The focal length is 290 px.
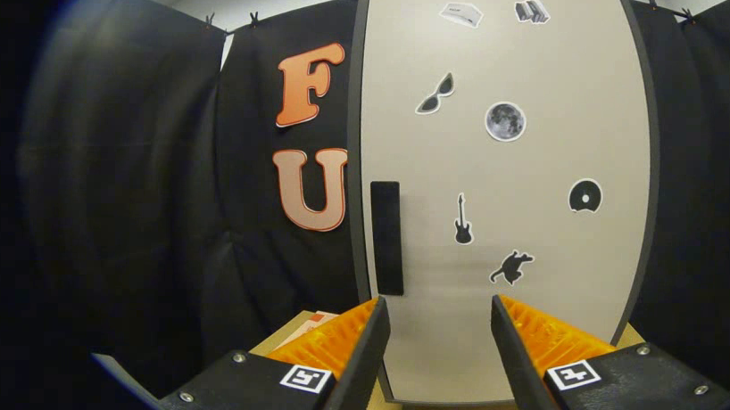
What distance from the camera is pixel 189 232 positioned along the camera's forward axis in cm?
93.4

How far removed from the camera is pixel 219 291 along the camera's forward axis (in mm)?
986

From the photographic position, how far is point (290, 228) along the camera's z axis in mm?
989

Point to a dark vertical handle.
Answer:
(387,238)

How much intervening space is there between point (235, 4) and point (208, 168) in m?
0.961

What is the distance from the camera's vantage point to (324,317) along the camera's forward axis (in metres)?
0.725

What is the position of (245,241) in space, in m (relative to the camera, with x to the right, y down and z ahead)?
(-0.458, 0.165, 1.043)

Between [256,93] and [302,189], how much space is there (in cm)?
45.2

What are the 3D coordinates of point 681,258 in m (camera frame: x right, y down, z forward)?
(1.090, 0.275, 0.561)

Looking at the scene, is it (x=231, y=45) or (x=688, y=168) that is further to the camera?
(x=231, y=45)

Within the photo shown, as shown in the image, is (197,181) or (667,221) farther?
(197,181)

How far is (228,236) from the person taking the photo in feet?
3.427

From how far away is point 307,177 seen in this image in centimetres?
93.7

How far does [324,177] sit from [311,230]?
20.3 cm

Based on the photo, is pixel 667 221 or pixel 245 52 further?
pixel 245 52

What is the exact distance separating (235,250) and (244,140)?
46.6cm

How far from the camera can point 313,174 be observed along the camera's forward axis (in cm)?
92.7

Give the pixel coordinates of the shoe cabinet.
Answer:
(505, 185)

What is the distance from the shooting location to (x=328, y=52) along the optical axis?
0.857m
